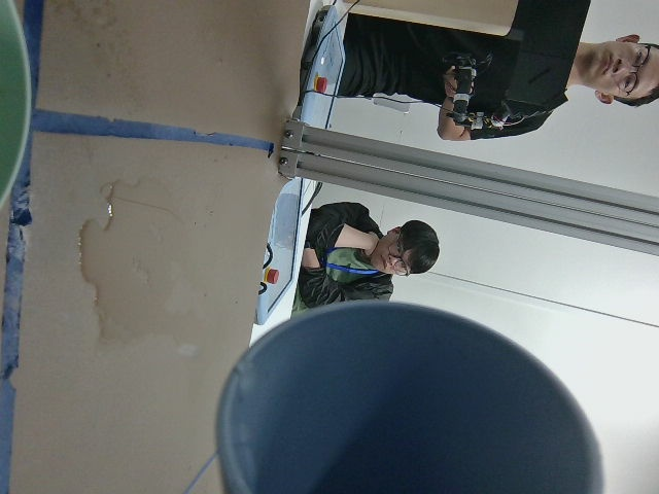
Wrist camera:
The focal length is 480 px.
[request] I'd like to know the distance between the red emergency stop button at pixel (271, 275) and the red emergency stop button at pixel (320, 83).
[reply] 15.1 in
